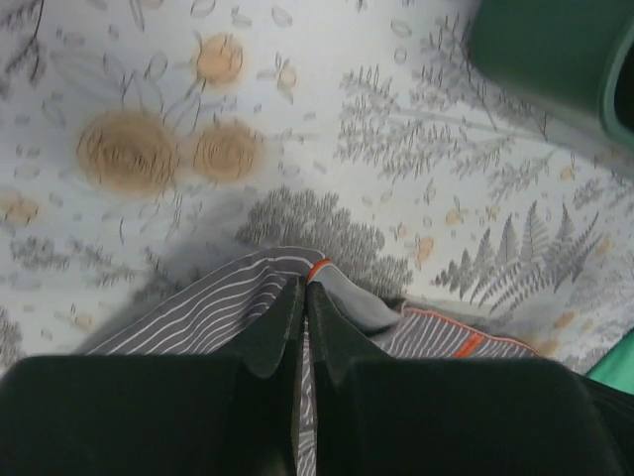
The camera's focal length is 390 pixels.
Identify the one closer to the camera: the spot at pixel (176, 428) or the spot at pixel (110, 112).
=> the spot at pixel (176, 428)
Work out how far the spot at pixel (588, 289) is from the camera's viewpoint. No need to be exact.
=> about 35 centimetres
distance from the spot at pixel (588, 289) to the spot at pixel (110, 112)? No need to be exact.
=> about 40 centimetres
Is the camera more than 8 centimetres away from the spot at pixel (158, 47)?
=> yes
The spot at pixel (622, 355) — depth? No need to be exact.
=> about 43 centimetres
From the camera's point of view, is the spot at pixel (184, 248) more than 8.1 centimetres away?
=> yes
